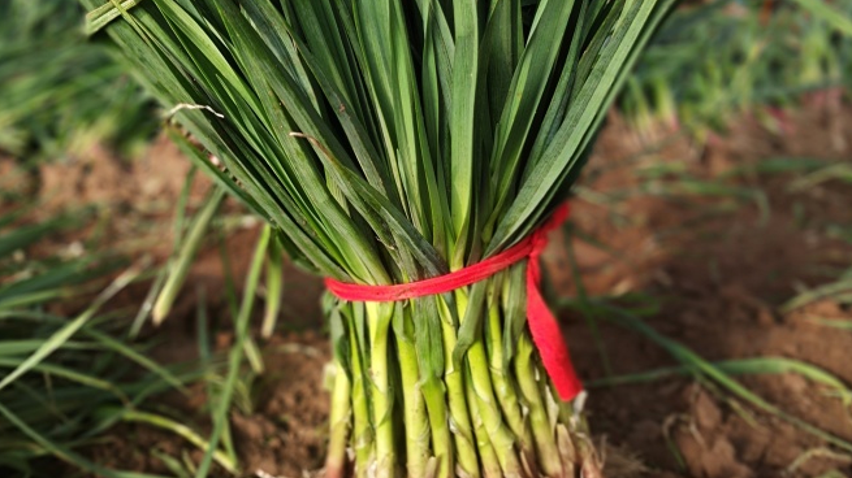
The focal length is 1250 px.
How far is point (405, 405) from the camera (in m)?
0.382
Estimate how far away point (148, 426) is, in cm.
47.7
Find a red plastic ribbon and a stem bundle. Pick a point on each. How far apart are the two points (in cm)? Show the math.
Red plastic ribbon: pixel (481, 272), depth ≈ 36.4 cm
Stem bundle: pixel (450, 415), depth ≈ 38.1 cm
Difference across the image ≈ 4.6 cm
Depth difference = 38.1 - 36.4 = 1.7 cm
Straight-line distance = √(difference across the image² + depth difference²) = √(4.6² + 1.7²) = 4.9 cm
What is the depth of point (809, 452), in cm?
43.3
